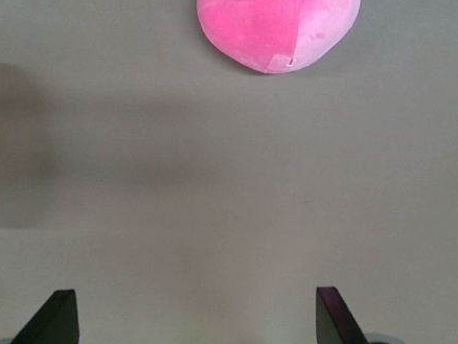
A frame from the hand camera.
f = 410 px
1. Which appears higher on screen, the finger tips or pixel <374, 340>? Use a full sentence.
In the photo, the finger tips appear higher than pixel <374, 340>.
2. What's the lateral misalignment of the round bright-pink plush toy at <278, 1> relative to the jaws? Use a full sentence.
Taken left-right from the claw, the round bright-pink plush toy at <278, 1> is located 6.8 cm to the right.
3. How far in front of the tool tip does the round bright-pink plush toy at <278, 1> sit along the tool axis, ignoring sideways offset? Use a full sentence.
In the gripper's forward direction, the gap from the tips to the round bright-pink plush toy at <278, 1> measures 26.5 cm.
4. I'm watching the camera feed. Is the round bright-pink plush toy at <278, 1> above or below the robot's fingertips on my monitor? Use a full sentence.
The round bright-pink plush toy at <278, 1> appears above the robot's fingertips in the shot.
